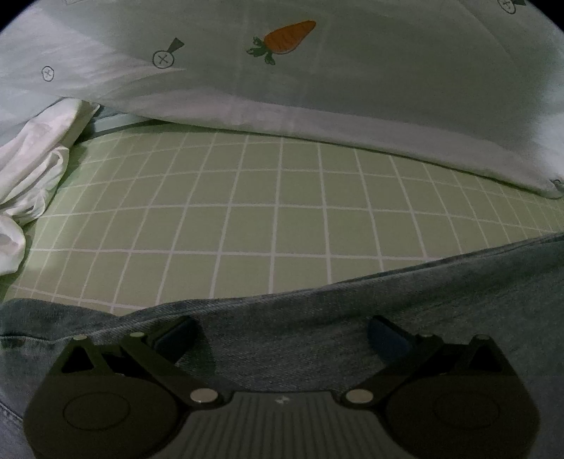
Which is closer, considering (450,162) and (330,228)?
(330,228)

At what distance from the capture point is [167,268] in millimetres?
174

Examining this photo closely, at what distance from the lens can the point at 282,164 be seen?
0.24 meters

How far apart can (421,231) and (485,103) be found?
0.20 meters

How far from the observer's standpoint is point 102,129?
309mm

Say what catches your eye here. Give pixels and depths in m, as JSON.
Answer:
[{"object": "orange carrot", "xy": [287, 36], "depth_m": 0.184}, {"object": "green bed sheet", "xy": [247, 212], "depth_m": 0.203}, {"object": "pale quilt", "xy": [317, 91], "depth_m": 0.229}]

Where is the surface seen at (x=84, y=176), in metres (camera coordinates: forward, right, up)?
(0.247, -0.249, 0.094)

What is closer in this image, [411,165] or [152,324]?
[152,324]

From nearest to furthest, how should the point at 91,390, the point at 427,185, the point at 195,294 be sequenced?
the point at 91,390, the point at 195,294, the point at 427,185

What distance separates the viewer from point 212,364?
0.12m

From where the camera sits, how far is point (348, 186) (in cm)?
21.8

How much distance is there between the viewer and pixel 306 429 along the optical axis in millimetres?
48

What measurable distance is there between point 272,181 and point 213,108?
12.1 cm

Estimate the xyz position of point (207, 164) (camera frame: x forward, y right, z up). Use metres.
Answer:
(0.239, -0.075, 0.084)

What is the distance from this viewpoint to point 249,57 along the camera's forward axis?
20.4 cm

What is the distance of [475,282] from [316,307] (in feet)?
0.38

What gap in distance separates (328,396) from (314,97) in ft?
0.86

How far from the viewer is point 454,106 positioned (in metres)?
0.21
